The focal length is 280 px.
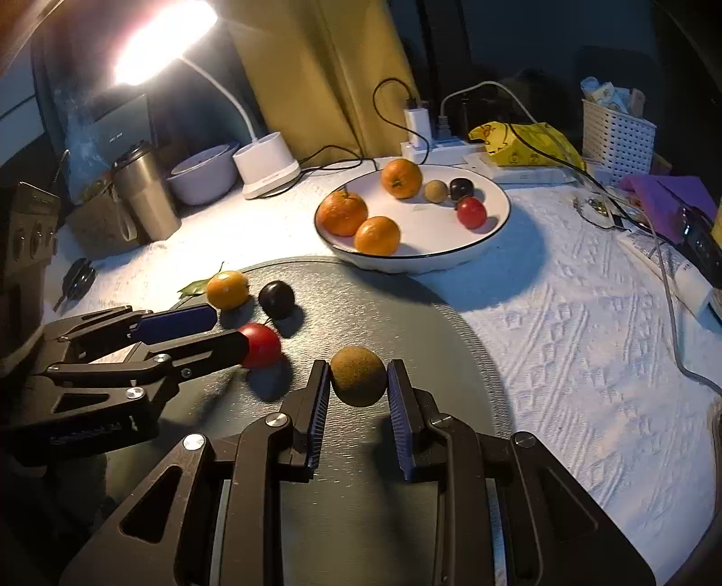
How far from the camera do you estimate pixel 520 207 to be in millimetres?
246

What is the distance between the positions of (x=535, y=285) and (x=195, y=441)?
21.6 cm

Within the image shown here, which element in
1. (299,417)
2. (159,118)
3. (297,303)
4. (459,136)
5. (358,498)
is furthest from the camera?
(159,118)

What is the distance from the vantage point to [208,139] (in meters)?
0.458

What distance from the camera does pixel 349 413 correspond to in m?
0.138

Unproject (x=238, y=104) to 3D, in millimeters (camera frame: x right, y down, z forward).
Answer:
(-188, -302, 335)

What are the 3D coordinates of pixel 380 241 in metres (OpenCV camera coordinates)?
(0.017, -0.039, 0.201)

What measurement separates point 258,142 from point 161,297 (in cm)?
29.9

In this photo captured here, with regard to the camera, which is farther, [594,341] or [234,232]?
[234,232]

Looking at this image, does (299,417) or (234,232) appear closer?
(299,417)

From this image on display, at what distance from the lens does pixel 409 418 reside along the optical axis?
3.14 inches

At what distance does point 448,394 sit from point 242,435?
0.105m

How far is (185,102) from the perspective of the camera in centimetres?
38.4

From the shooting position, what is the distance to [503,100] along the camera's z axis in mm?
318

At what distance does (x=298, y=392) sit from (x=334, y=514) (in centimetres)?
6.9

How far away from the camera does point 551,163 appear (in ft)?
0.849

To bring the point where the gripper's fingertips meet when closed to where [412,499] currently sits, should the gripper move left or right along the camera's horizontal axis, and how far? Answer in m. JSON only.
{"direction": "right", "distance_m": 0.024}

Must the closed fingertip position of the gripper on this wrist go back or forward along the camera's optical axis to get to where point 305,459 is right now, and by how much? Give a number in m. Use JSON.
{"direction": "back", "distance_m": 0.063}

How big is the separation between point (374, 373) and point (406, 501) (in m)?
0.065

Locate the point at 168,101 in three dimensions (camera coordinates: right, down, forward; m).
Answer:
(-0.397, -0.406, 0.372)

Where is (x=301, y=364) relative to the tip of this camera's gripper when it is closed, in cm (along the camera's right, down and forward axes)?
(-3.6, 0.7, 3.8)

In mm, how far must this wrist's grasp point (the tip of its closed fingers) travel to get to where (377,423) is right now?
31

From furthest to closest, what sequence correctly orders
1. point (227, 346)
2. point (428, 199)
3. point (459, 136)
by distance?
1. point (459, 136)
2. point (428, 199)
3. point (227, 346)

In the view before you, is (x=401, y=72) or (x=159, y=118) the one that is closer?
(x=401, y=72)

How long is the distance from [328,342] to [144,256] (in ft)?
1.258

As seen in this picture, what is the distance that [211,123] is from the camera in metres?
0.435

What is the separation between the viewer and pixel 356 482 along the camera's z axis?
11.1 centimetres
